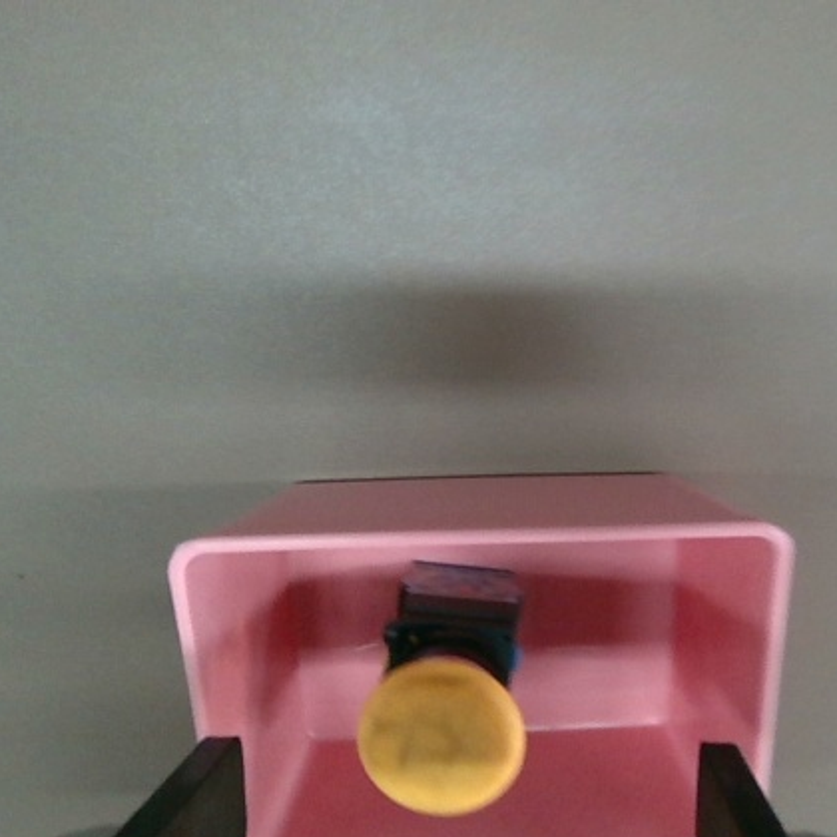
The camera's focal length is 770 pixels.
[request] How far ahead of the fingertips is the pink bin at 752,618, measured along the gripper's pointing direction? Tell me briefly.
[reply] Approximately 0.038 meters.
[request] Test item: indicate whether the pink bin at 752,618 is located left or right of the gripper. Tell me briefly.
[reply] Right.
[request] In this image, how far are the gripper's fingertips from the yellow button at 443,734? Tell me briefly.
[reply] 0.014 meters, roughly.
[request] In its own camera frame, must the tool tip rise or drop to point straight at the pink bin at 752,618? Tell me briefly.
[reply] Up from the camera's view.
